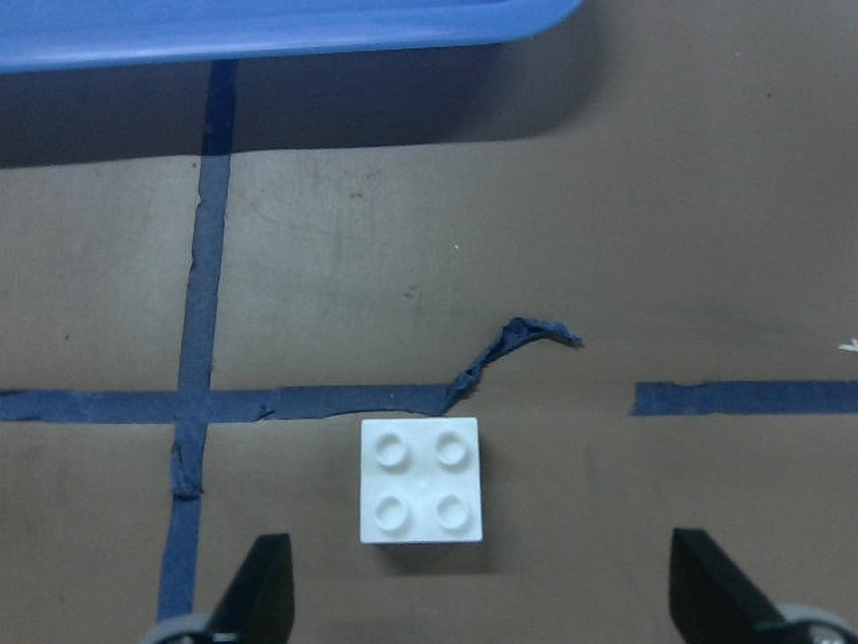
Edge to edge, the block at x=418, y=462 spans 0.031 meters.
